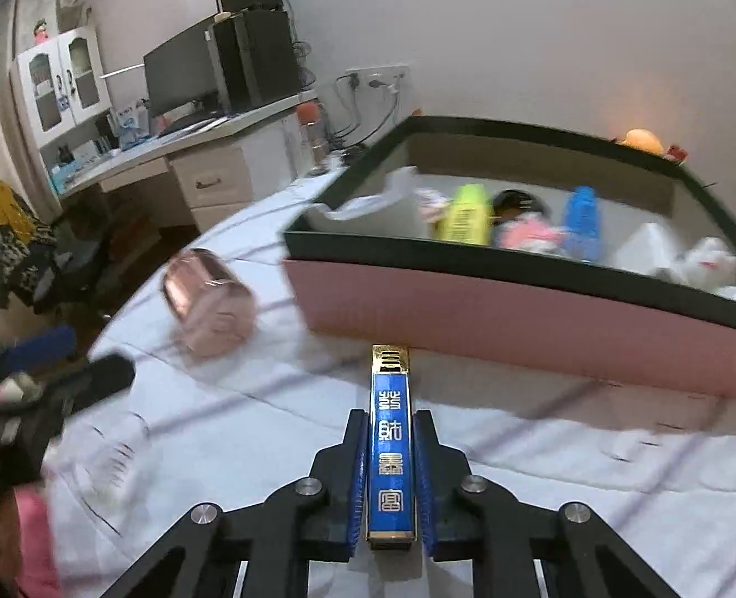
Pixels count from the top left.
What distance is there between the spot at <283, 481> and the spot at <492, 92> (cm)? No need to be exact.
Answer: That's roughly 125 cm.
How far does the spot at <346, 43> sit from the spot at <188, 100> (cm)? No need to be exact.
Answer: Best guess: 70 cm.
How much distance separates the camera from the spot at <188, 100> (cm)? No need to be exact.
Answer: 115 cm from the camera.
